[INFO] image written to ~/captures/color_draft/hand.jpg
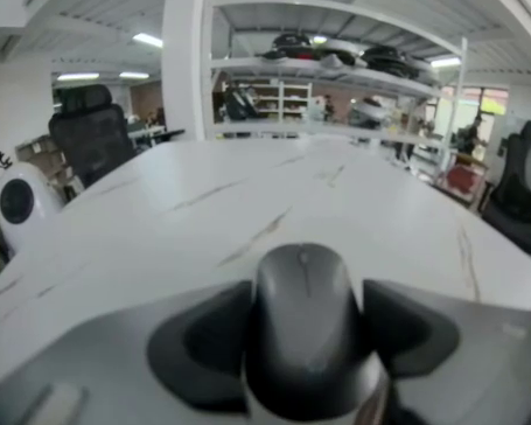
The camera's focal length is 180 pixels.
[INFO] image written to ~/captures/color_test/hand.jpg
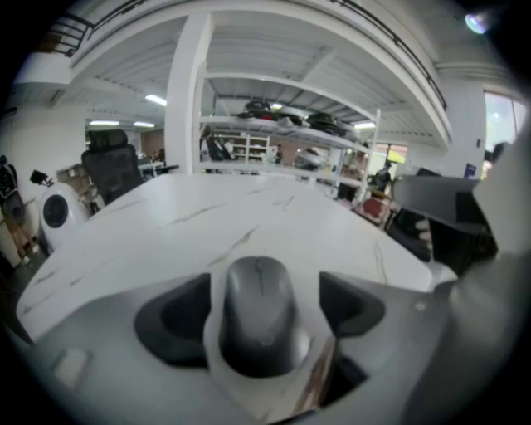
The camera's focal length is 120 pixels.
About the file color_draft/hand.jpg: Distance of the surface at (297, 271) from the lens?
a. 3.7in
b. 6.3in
a
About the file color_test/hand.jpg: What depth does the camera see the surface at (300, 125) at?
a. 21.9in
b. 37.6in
b
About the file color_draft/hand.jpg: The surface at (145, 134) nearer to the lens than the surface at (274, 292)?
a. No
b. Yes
a
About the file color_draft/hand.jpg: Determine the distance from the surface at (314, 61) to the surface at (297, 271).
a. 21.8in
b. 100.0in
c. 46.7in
c
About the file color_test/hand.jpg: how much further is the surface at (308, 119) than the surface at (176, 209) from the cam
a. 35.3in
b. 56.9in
a
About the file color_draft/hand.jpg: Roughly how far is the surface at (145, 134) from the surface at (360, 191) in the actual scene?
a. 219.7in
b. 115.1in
a
